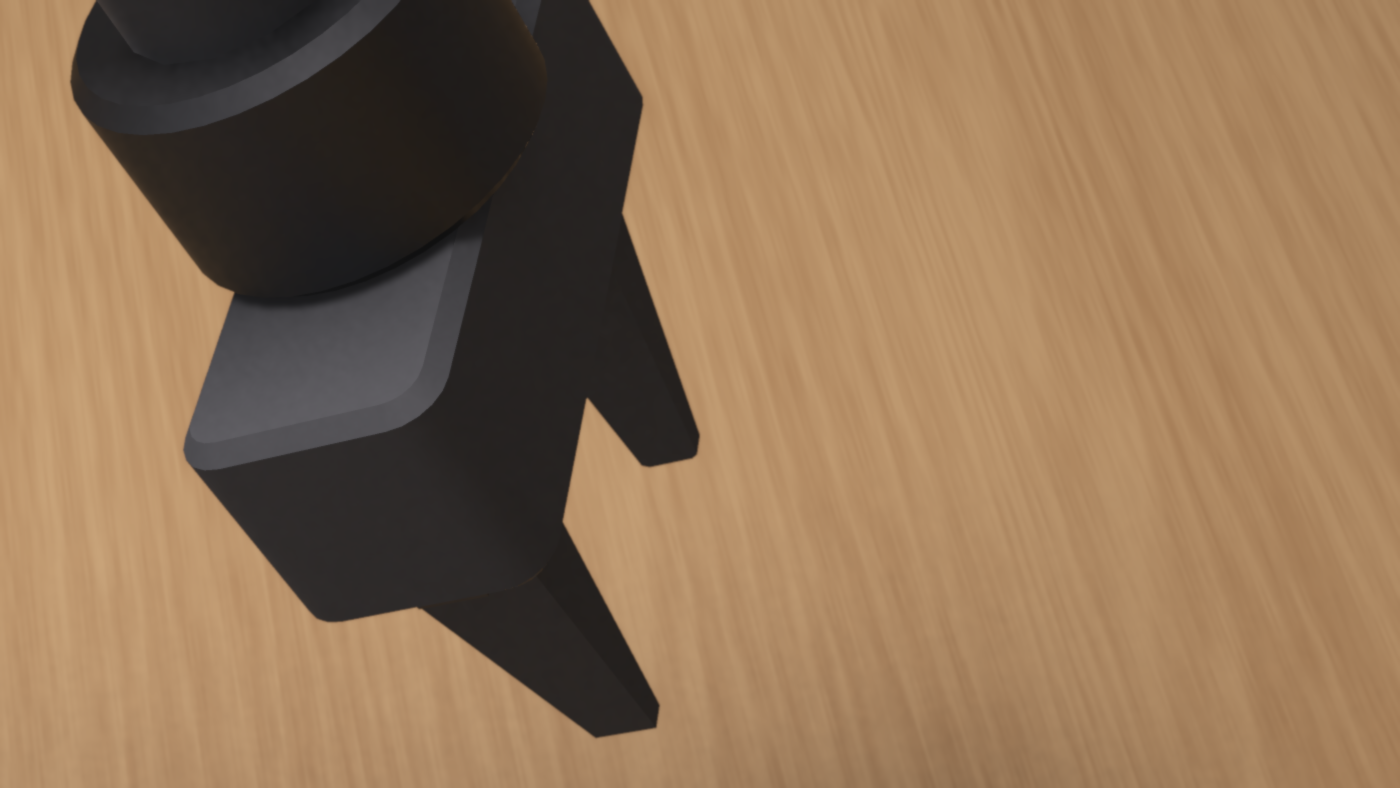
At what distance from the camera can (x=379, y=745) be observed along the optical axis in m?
0.73

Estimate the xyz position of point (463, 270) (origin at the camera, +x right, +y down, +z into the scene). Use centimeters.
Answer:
(-3.6, -1.9, 38.9)

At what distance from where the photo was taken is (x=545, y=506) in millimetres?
396

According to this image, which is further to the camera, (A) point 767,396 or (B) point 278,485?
(A) point 767,396

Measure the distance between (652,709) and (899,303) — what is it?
0.36m

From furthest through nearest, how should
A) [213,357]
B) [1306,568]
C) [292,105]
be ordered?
[1306,568] → [213,357] → [292,105]

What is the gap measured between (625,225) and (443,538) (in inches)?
4.42

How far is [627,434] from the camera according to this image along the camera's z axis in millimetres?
504

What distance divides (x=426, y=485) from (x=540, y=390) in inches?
1.25

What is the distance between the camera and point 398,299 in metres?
0.39

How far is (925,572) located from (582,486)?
10.8 centimetres

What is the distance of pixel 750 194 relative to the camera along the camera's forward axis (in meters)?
0.83

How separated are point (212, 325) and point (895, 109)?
23.6 cm

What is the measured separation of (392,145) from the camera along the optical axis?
14.88 inches

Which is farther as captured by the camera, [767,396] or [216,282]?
[767,396]

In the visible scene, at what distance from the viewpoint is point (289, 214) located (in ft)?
1.25

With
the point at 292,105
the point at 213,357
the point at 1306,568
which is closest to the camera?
the point at 292,105

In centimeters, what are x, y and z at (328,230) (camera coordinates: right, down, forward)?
(-5.6, -2.5, 38.3)

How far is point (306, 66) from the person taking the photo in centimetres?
36.7

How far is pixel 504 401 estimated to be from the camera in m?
0.39

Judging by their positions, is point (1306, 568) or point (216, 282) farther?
point (1306, 568)

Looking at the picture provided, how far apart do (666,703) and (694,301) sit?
14.0 cm

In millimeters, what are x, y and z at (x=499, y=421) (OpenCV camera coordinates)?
(-31, 4, 387)
